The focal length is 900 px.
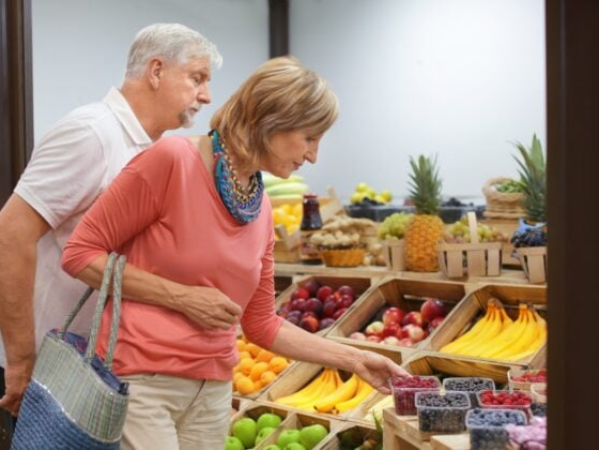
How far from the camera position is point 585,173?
105 centimetres

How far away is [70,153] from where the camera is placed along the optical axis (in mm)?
2151

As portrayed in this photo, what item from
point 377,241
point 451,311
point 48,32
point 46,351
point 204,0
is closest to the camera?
point 46,351

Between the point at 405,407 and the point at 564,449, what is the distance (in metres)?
1.31

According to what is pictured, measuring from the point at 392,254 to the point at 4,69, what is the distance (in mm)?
1998

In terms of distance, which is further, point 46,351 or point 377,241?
point 377,241

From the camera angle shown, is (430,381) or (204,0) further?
(204,0)

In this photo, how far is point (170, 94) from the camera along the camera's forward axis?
2.41 metres

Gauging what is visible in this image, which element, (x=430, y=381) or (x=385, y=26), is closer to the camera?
(x=430, y=381)

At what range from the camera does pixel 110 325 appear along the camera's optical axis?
188 cm

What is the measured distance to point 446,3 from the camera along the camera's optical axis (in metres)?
6.49

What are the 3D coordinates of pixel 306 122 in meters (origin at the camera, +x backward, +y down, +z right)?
(-1.93, -0.22, 0.01)

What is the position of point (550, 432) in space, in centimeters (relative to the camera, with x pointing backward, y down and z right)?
(-109, 25, 30)

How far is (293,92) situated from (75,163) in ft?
1.97

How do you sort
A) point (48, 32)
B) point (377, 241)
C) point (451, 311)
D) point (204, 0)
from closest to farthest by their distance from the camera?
point (451, 311) → point (377, 241) → point (48, 32) → point (204, 0)

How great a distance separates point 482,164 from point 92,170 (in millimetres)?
4450

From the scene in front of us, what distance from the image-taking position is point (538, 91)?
5908 millimetres

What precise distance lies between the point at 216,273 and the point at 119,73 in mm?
4382

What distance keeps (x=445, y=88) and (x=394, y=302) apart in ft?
8.98

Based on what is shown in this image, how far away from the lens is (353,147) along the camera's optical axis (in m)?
7.12

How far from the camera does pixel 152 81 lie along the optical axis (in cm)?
239

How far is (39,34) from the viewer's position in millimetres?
5634

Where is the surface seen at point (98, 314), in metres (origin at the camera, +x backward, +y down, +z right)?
(-1.79, 0.18, -0.40)
